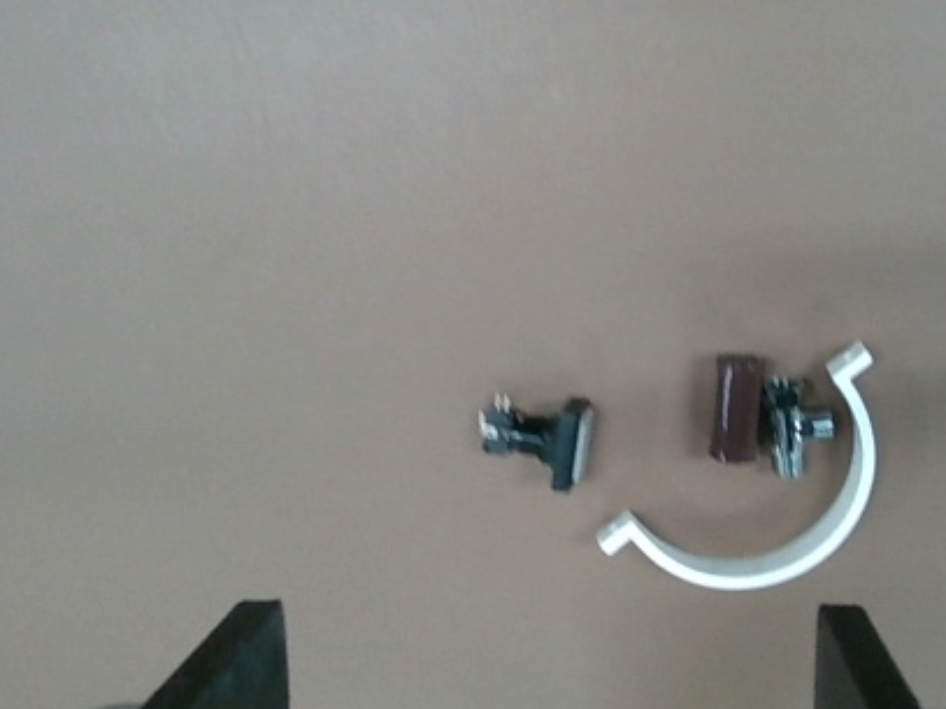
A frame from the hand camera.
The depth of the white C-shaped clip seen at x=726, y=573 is 22 inches.
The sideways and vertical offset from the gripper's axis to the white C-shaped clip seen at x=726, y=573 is 3 inches right and 5 inches down.
